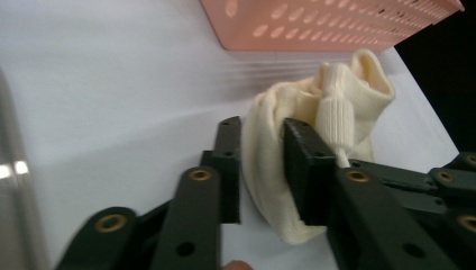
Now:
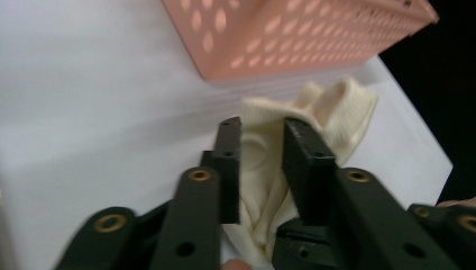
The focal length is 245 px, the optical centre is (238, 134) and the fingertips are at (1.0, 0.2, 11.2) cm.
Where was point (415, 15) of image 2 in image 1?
[442, 2]
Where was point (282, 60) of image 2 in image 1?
[302, 35]
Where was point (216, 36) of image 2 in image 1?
[240, 0]
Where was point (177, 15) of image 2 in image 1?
out of view
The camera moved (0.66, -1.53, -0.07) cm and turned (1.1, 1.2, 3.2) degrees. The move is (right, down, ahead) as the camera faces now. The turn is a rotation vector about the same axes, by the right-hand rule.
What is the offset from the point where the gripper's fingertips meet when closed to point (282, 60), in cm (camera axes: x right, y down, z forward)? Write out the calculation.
In image 1: (302, 35)
Lens distortion: small
Corrected for the turn = (302, 35) rotated by (-1.1, -1.2, -3.2) degrees = (291, 38)
Parallax in y = 38 − 60 = -22 px
Pixels from centre = 38 − 134 = -96 px
Depth = (focal length × move down − pixels from centre × move ahead) / parallax = (245 × (-1.53) − (-96) × (-0.07)) / (-22) = (-374.85 − 6.72) / (-22) = -381.57 / (-22) = 17.3 cm
Right of the camera = (x − centre x) × depth / focal length = (282 − 238) × 17.3 / 245 = 3.1 cm
Down from the camera = (y − centre y) × depth / focal length = (60 − 134) × 17.3 / 245 = -5.2 cm
Offset = (right, down, depth) − fingertips = (3.1, -5.2, 17.3) − (1.0, 0.2, 11.2) = (2.1, -5.4, 6.1) cm
Would closing now pinch that exact spot? no
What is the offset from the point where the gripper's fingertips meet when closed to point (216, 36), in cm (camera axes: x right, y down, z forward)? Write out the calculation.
In image 1: (240, 0)
Lens distortion: small
Corrected for the turn = (240, 0) rotated by (-1.1, -1.2, -3.2) degrees = (228, 6)
Parallax in y = 6 − 36 = -30 px
Pixels from centre = 6 − 134 = -128 px
Depth = (focal length × move down − pixels from centre × move ahead) / parallax = (245 × (-1.53) − (-128) × (-0.07)) / (-30) = (-374.85 − 8.96) / (-30) = -383.81 / (-30) = 12.8 cm
Right of the camera = (x − centre x) × depth / focal length = (216 − 238) × 12.8 / 245 = -1.1 cm
Down from the camera = (y − centre y) × depth / focal length = (36 − 134) × 12.8 / 245 = -5.1 cm
Offset = (right, down, depth) − fingertips = (-1.1, -5.1, 12.8) − (1.0, 0.2, 11.2) = (-2.1, -5.3, 1.6) cm
Would closing now pinch that exact spot? no
